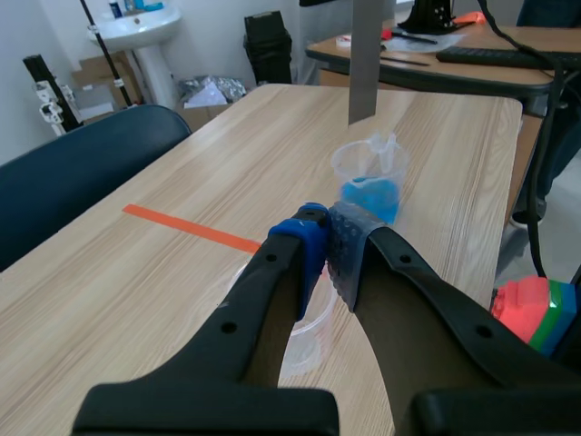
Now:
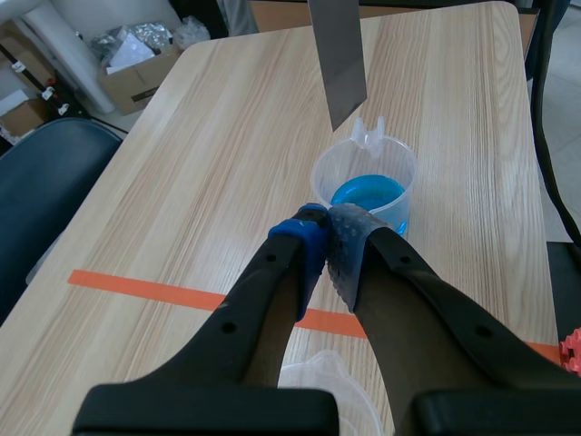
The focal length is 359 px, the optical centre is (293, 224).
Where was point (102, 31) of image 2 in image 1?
[190, 75]
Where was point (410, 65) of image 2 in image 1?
[430, 125]
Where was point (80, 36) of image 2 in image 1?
[171, 75]
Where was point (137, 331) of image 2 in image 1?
[167, 249]
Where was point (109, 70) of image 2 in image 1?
[186, 105]
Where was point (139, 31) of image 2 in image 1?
[220, 82]
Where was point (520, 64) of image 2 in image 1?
[514, 139]
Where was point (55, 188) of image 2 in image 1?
[132, 151]
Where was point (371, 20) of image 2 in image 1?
[409, 93]
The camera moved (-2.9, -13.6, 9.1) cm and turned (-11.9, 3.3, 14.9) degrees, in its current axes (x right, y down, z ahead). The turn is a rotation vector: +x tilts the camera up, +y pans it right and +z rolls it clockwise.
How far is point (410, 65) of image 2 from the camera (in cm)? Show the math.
Same point in image 1: (430, 125)
Lens distortion: small
Without the rotation = (430, 125) rotated by (11.9, -3.3, -14.9) degrees = (376, 9)
Disparity in y = 9 − 65 = -56 px
Pixels from centre = 9 − 224 = -215 px
Depth = (focal length × move down − pixels from centre × move ahead) ÷ disparity = (359 × (-13.6) − (-215) × 9.1) ÷ (-56) = (-4882.4 − (-1956.5)) ÷ (-56) = -2925.9 ÷ (-56) = 52.2 cm
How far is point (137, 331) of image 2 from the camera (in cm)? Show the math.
Same point in image 1: (167, 249)
Lens distortion: small
Without the rotation = (167, 249) rotated by (11.9, -3.3, -14.9) degrees = (145, 210)
Disparity in y = 210 − 331 = -121 px
Pixels from centre = 210 − 224 = -14 px
Depth = (focal length × move down − pixels from centre × move ahead) ÷ disparity = (359 × (-13.6) − (-14) × 9.1) ÷ (-121) = (-4882.4 − (-127.4)) ÷ (-121) = -4755 ÷ (-121) = 39.3 cm
